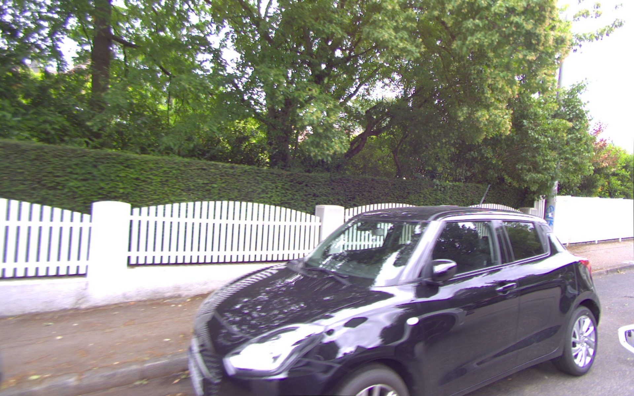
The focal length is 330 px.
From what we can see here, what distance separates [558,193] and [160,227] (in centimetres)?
1244

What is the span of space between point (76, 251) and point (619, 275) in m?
10.6

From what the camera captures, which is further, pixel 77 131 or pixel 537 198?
pixel 537 198

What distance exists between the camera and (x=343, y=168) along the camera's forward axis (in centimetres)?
803

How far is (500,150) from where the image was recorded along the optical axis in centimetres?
989

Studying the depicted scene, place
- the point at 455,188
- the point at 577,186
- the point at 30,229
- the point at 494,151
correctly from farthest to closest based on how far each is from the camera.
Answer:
1. the point at 577,186
2. the point at 494,151
3. the point at 455,188
4. the point at 30,229

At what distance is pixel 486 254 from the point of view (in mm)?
2811

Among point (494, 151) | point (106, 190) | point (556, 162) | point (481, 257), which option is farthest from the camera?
point (494, 151)

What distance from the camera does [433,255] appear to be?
13.7 ft

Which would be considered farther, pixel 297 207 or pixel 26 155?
pixel 297 207

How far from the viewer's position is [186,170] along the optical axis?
527cm

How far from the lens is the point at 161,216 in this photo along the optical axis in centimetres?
506

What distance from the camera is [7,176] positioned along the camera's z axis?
413 centimetres

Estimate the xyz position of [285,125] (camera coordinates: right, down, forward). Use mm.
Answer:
(-785, -1677, 7534)

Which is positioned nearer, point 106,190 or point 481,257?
point 481,257

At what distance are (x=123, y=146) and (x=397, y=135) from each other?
286 inches

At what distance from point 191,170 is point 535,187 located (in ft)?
29.7

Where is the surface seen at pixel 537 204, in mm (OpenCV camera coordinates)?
(6668, 120, 9938)

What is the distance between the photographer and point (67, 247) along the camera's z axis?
180 inches

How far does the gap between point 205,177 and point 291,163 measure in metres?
2.59

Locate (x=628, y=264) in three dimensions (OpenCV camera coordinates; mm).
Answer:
(7974, 1582, 8387)

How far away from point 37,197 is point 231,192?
2.59 m

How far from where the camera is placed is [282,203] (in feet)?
20.3
